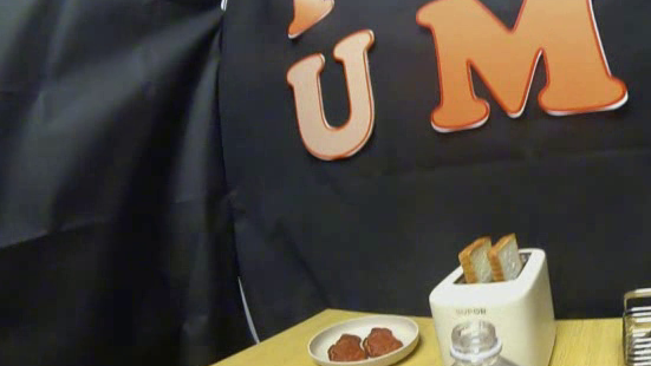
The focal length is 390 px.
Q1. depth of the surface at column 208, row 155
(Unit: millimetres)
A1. 1223 millimetres

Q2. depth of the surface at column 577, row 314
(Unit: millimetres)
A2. 490 millimetres

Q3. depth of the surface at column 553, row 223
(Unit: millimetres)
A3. 516 millimetres

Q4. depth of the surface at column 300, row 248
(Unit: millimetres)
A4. 988 millimetres

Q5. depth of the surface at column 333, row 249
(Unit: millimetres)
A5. 895 millimetres

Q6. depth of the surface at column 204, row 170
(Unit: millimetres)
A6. 1205 millimetres

